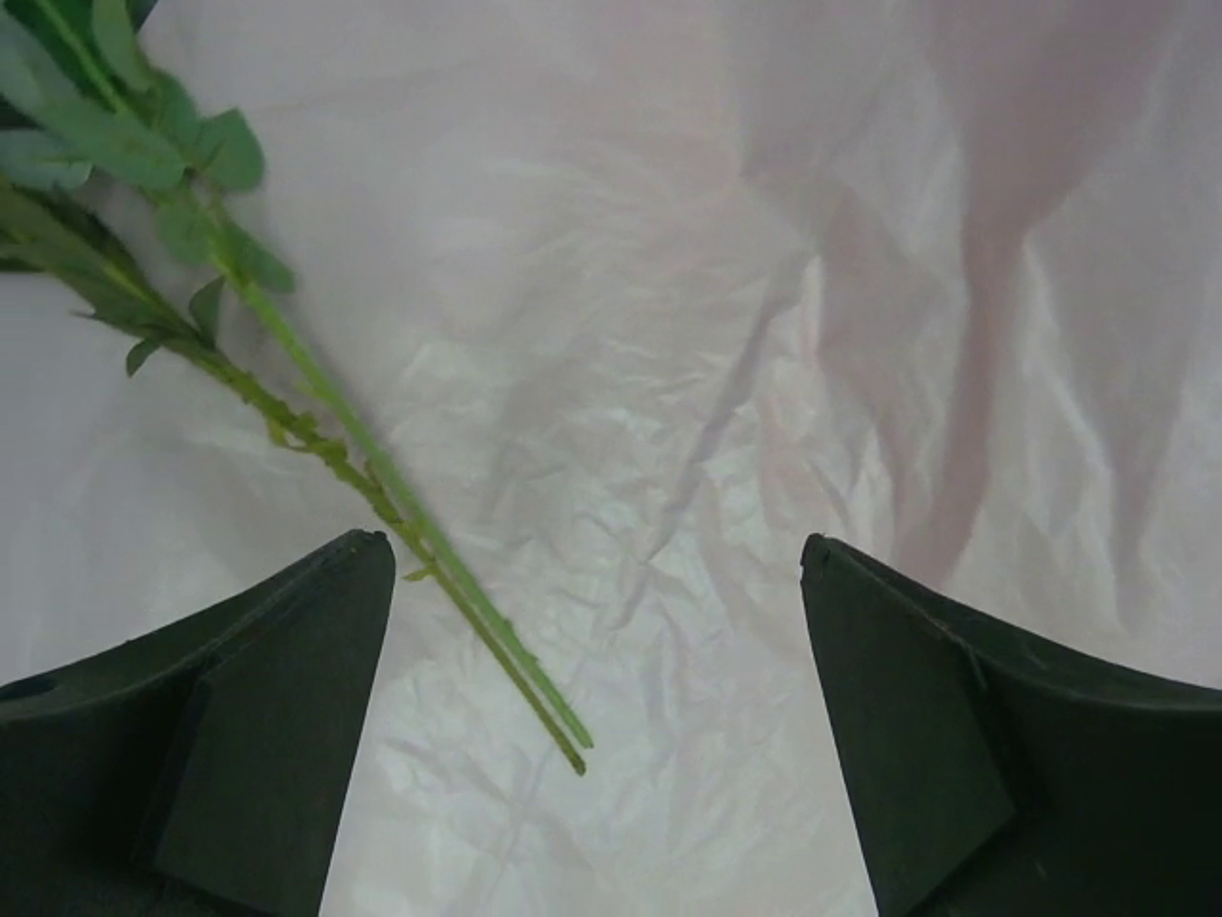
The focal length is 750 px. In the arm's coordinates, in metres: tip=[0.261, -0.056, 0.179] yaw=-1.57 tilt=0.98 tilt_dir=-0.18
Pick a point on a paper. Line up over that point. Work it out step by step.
Paper: pixel (690, 285)
Where the gripper would land: (492, 536)
Error right in the picture: about 0.084 m
Error up in the picture: about 0.109 m
Picture right, in the arm's axes = (cos(yaw), sin(yaw)) = (cos(-1.57), sin(-1.57)) = (0.001, -1.000)
Picture up, in the arm's axes = (-sin(yaw), cos(yaw)) = (1.000, 0.001)
Move = error right * picture right + error up * picture up = 0.084 * (0.001, -1.000) + 0.109 * (1.000, 0.001) = (0.109, -0.084) m
New position = tip + move = (0.261, -0.056) + (0.109, -0.084) = (0.370, -0.140) m
Distance to move = sqrt(0.109^2 + (-0.084)^2) = 0.138 m
Lined up to begin with (within 0.02 m)? 0.138 >= 0.02, so no
